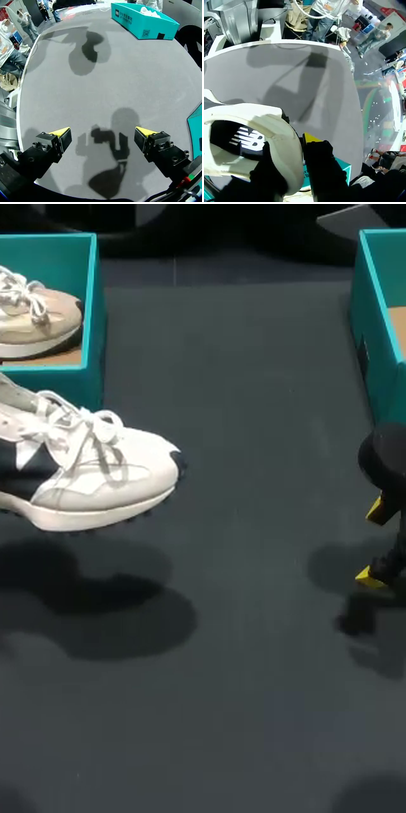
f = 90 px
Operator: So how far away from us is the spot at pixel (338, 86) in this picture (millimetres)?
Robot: About 459 millimeters.
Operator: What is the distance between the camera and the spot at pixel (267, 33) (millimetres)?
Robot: About 624 millimeters.
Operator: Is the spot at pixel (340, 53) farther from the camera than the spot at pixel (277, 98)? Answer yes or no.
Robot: Yes.
